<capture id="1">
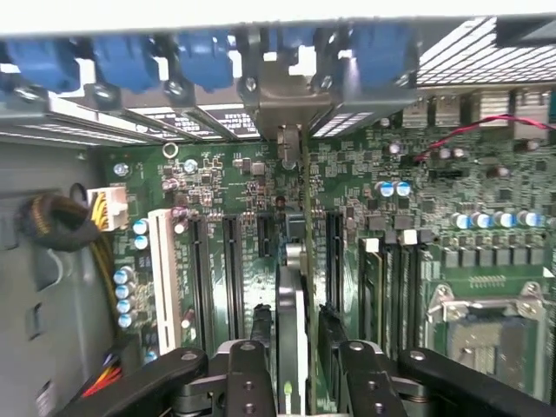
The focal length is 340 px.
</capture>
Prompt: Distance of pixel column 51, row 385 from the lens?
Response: Its depth is about 0.162 m.

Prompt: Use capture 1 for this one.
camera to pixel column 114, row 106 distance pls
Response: Depth: 0.094 m.

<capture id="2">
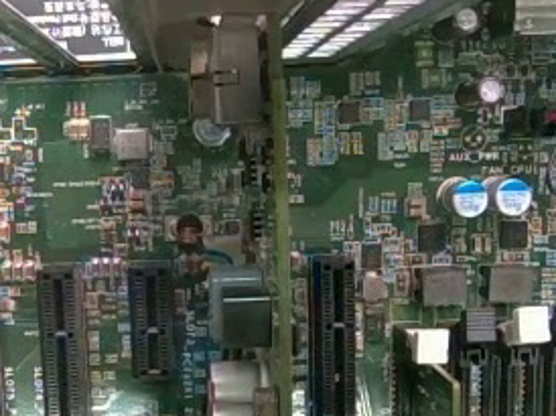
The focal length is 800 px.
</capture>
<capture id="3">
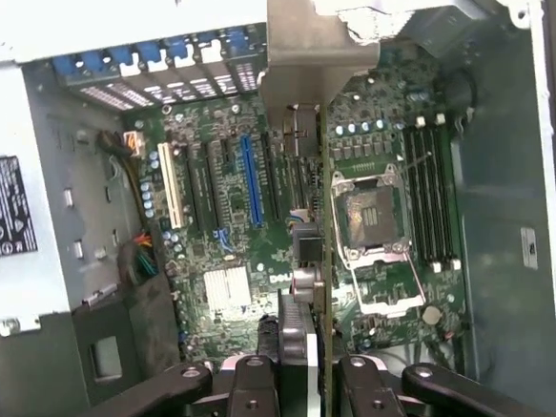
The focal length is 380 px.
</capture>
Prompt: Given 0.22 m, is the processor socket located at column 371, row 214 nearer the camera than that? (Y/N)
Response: N

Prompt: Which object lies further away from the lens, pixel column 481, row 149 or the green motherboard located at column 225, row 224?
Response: Looks like the green motherboard located at column 225, row 224.

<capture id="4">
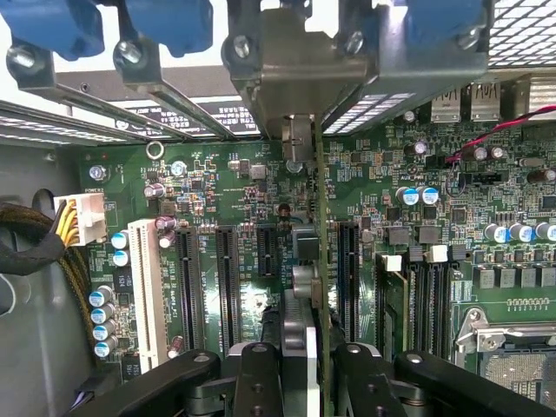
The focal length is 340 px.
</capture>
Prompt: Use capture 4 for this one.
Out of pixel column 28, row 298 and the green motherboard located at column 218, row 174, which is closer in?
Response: pixel column 28, row 298

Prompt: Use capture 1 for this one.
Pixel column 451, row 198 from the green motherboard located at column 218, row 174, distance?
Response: Best guess: 0.140 m.

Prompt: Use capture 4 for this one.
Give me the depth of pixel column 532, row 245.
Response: The camera is 0.175 m from pixel column 532, row 245.

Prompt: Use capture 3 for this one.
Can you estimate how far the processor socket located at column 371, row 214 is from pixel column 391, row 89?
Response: Just about 0.129 m.

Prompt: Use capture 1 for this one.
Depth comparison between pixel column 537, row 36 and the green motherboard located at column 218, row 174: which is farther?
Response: I think the green motherboard located at column 218, row 174.

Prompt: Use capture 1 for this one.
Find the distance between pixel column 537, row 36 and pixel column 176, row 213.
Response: Looks like 0.171 m.

